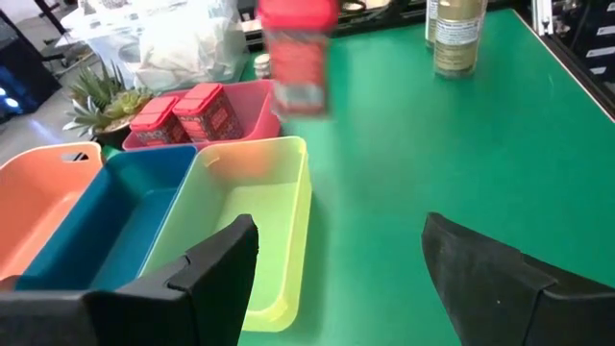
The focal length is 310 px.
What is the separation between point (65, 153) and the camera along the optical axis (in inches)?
16.96

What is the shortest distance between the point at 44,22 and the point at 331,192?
6.365m

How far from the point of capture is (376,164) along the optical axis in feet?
1.313

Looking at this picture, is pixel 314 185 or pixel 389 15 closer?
pixel 314 185

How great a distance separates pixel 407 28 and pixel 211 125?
1.539 ft

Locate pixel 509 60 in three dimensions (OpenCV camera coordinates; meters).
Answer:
(0.329, -0.193, 0.509)

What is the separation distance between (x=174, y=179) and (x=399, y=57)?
0.445 m

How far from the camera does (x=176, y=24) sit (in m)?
0.548

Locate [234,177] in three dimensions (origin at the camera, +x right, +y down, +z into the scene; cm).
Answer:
(-9.8, 0.1, 40.4)

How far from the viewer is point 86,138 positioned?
1.537 feet

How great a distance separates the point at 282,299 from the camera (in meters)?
0.238

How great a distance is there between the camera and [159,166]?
41.4cm

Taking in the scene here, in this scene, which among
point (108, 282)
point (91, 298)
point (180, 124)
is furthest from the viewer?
point (180, 124)

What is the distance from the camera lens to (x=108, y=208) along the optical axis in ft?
1.286

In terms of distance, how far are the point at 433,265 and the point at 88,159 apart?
488mm

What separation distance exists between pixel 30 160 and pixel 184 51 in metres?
0.297

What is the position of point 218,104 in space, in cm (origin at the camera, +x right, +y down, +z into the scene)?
(-13.1, -10.3, 44.2)

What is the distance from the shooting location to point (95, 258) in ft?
1.199

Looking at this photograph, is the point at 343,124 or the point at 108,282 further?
the point at 343,124

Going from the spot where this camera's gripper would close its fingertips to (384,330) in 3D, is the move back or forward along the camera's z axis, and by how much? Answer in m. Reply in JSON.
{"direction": "forward", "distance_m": 0.157}

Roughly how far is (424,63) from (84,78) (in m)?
0.561

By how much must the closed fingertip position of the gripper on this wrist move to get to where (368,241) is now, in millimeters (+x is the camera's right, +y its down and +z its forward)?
(51, 49, 217)

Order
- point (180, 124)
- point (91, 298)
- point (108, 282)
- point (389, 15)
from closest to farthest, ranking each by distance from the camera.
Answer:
point (91, 298), point (108, 282), point (180, 124), point (389, 15)

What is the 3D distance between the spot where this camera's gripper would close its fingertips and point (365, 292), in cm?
20.6

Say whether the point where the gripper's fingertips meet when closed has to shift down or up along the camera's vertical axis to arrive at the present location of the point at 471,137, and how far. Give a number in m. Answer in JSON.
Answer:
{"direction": "up", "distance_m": 0.069}

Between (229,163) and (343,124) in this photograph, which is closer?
(229,163)

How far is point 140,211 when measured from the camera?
1.393 feet
